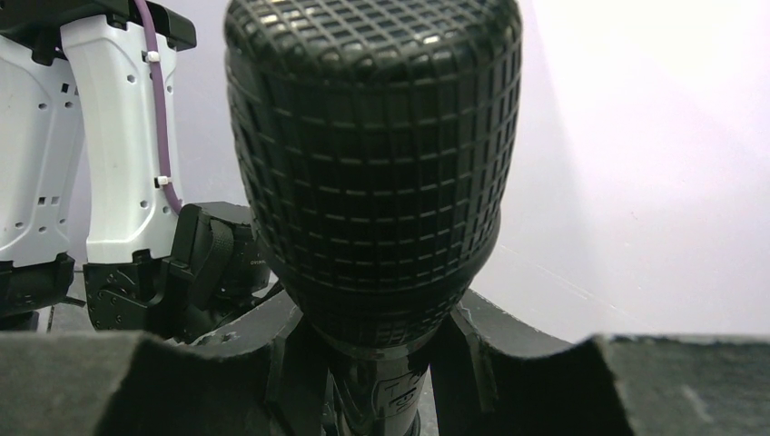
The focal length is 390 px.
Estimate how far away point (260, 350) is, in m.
0.064
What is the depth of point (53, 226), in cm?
37.3
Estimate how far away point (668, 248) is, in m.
0.619
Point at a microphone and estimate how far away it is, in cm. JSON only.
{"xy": [372, 90], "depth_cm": 4.9}
